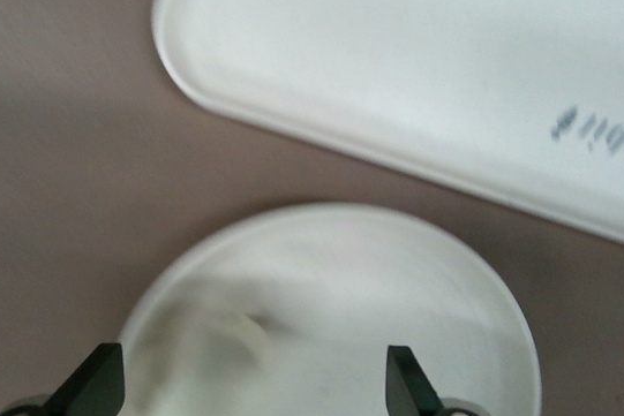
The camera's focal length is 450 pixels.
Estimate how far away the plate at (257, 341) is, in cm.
20.5
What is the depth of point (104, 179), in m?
0.20
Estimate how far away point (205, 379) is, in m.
0.20
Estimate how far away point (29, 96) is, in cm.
18.9
